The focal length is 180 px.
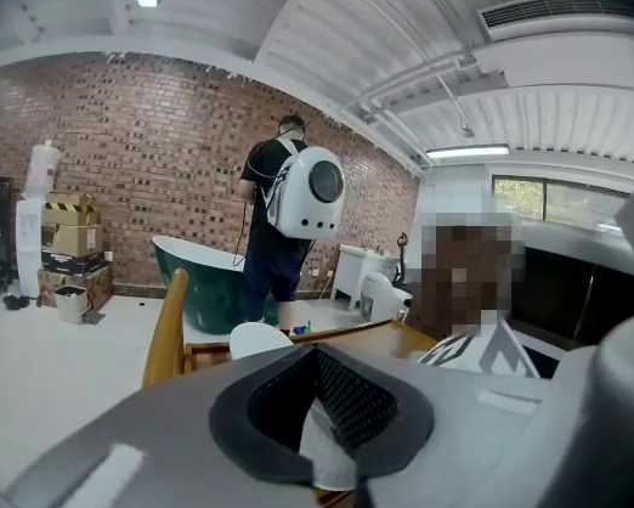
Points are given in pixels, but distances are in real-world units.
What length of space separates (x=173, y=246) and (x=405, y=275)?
273.1 centimetres

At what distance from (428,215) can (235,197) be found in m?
3.338

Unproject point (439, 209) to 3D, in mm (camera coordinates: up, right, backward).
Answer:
(839, 2297, -3067)

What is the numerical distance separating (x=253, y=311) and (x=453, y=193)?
372.3 centimetres

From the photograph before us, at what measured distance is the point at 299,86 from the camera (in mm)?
1735

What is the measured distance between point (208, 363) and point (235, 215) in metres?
1.717

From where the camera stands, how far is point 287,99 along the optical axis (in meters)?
1.731

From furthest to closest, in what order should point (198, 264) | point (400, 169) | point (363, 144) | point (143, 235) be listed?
1. point (400, 169)
2. point (363, 144)
3. point (143, 235)
4. point (198, 264)

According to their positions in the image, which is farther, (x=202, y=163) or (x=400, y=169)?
(x=400, y=169)

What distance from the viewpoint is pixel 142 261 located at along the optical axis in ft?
4.343

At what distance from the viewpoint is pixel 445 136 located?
2333 mm

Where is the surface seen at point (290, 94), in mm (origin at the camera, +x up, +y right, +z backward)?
(1850, -287, -1719)

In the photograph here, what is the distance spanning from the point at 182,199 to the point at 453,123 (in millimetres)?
3530

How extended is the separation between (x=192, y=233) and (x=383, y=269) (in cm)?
234.0

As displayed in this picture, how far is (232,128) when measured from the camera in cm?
152.6

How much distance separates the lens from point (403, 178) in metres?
3.077

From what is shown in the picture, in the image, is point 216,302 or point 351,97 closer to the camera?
point 216,302

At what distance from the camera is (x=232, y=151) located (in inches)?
62.52

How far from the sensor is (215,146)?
148.9 cm

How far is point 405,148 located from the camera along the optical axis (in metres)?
2.890

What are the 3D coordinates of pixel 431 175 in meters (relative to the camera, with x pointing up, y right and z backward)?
(1.561, 2.283, -3.174)

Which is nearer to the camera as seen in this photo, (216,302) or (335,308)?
(216,302)

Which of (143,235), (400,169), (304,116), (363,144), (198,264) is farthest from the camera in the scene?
(400,169)
